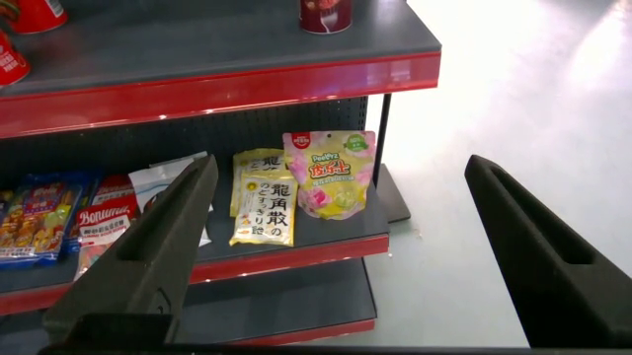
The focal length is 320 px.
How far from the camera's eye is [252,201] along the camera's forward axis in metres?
0.741

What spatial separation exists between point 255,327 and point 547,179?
1482 millimetres

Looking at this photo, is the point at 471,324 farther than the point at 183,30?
Yes

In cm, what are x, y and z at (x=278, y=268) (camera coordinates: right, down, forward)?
(-7.1, 19.6, 70.8)

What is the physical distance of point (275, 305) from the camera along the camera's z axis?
1.041m

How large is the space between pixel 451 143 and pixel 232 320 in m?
1.330

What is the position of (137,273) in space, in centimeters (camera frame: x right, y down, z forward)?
(-3.9, 2.1, 7.4)

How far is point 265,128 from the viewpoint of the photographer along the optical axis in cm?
84.7

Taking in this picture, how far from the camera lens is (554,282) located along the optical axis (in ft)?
0.255

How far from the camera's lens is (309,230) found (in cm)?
72.5

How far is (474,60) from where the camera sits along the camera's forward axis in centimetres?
207.2

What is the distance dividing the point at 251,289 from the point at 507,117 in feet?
5.332

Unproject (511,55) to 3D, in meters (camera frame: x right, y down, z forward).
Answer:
(1.302, -0.806, 2.095)

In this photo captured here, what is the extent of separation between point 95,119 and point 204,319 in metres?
0.844

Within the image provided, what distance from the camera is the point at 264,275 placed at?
1097 millimetres

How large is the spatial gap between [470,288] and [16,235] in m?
1.374

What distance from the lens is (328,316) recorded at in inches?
40.19

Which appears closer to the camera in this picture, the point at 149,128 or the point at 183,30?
the point at 183,30

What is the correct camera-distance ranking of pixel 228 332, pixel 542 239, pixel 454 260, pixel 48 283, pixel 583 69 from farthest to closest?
1. pixel 583 69
2. pixel 454 260
3. pixel 228 332
4. pixel 48 283
5. pixel 542 239

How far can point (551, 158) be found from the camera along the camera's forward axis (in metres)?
1.620

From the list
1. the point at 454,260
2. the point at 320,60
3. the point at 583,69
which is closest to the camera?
the point at 320,60

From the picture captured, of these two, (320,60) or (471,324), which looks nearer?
(320,60)

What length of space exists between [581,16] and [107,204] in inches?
126.42
